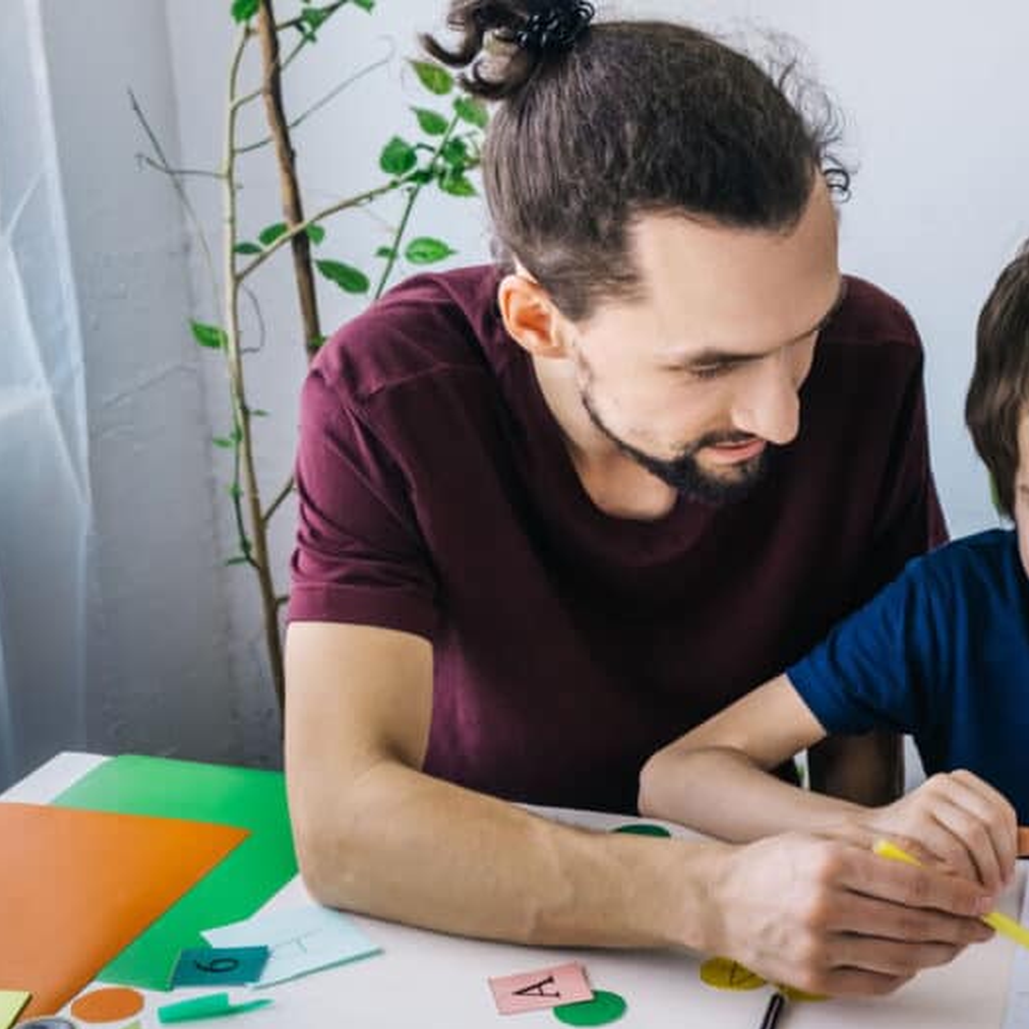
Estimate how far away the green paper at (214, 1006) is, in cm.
102.5
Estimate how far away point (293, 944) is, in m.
1.105
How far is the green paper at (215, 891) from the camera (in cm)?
126.3
